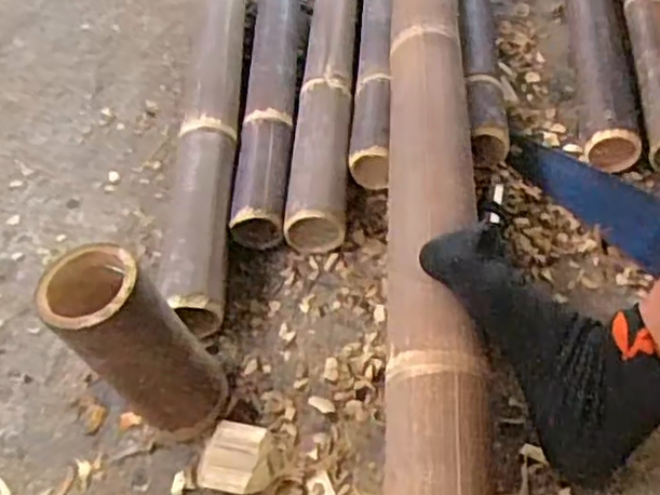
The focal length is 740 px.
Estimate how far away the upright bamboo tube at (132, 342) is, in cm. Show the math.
Edges: (55, 259), (216, 420)
Physical span ≈ 18.6 cm
Span in the image = √((216 - 55)² + (420 - 259)²) = 228 px
Distance = focal length × physical span / span in the image = 740 × 18.6 / 228 = 60.4 cm
